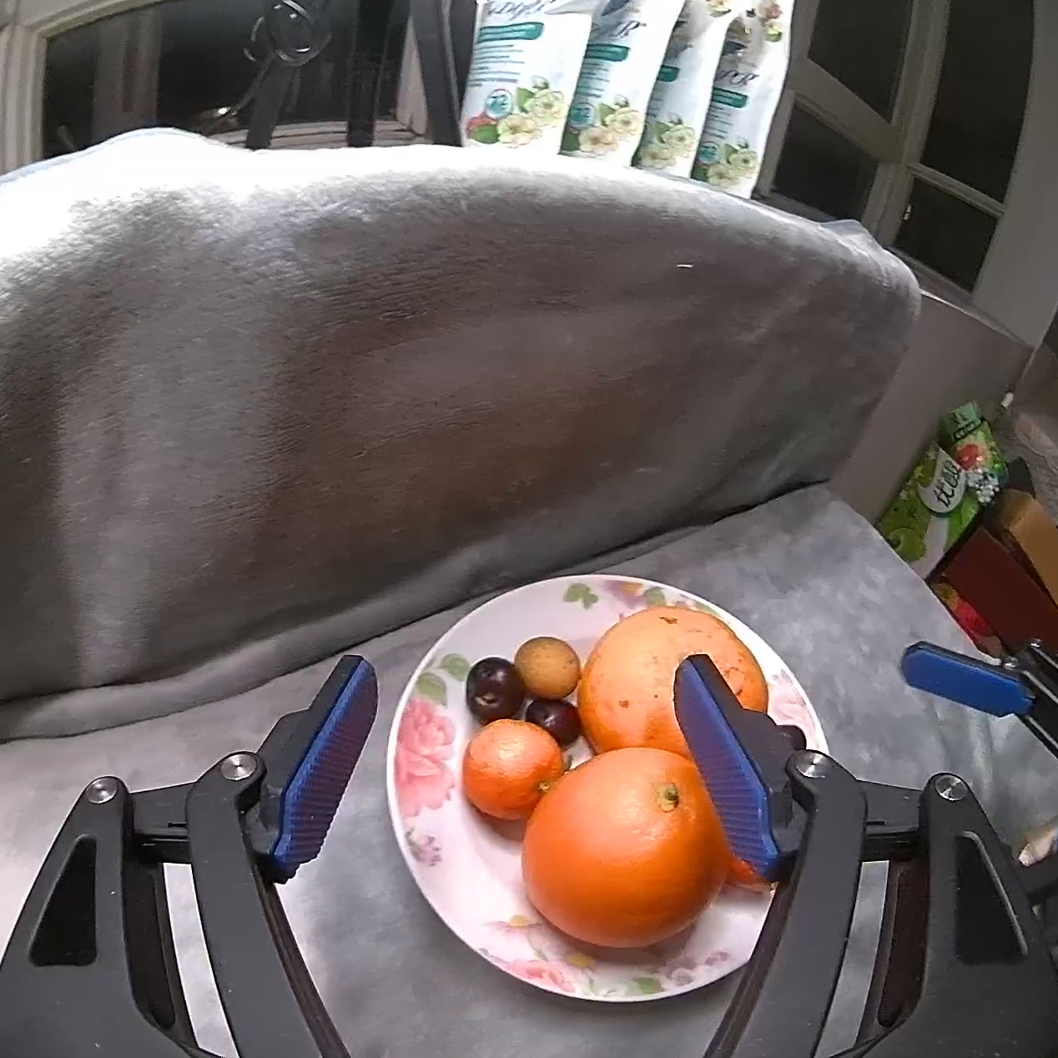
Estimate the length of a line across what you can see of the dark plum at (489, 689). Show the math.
True size ≈ 2.2 cm
Edges: (465, 696), (522, 681)
Size in the image = √((522 - 465)² + (696 - 681)²) = 59 px
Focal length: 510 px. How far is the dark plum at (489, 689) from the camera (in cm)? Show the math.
Depth = focal length · true size / size in the image = 510 · 2.2 / 59 = 19.0 cm
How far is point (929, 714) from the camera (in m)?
0.223
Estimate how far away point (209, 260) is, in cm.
9.6
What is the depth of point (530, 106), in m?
0.247
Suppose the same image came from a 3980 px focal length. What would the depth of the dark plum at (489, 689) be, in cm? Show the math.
Depth = focal length · true size / size in the image = 3980 · 2.2 / 59 = 148.4 cm
